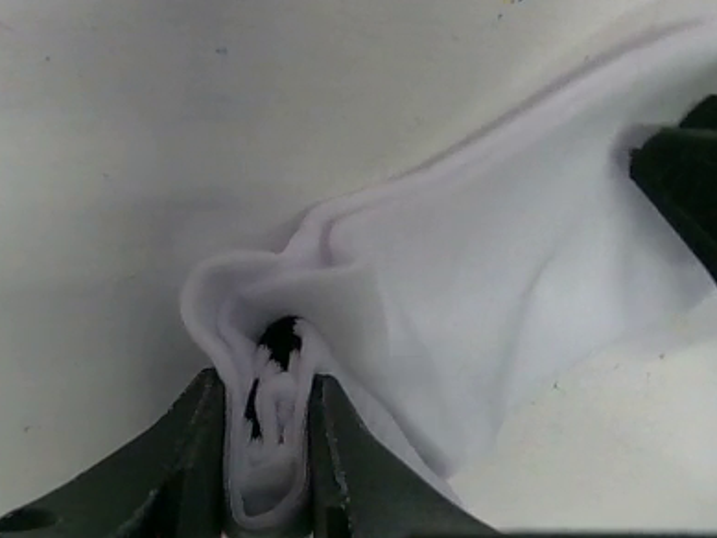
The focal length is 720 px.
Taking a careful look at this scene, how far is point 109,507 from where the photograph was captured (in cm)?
7.7

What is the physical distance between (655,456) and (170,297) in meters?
0.193

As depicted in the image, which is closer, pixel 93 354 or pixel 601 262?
pixel 93 354

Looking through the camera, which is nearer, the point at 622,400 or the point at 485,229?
the point at 485,229

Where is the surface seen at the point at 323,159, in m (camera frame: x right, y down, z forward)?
(-0.008, -0.023, 0.152)

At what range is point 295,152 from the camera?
148 millimetres

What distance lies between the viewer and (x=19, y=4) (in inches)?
4.49

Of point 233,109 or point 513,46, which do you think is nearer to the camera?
point 233,109

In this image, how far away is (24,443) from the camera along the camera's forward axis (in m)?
0.141

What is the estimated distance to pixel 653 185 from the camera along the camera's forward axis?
17.3 centimetres

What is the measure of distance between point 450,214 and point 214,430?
0.079 metres

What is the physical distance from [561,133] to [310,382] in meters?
0.087

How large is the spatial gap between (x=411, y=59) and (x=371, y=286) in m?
0.049

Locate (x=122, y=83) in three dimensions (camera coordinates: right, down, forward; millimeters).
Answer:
(-42, -33, 127)

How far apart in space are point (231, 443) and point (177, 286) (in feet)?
0.110

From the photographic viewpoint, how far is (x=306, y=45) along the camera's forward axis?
0.141 metres

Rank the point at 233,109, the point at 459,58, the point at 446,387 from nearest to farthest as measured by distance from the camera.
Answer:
the point at 233,109, the point at 459,58, the point at 446,387

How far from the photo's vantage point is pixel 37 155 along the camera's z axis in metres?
0.123

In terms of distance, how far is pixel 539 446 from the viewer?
22.5cm

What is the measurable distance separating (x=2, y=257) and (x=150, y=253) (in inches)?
1.07

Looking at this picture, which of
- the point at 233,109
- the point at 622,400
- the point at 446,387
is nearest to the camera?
the point at 233,109

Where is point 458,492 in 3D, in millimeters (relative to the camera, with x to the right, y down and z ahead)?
(29, 67, 214)

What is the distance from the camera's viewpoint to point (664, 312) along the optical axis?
22.7cm
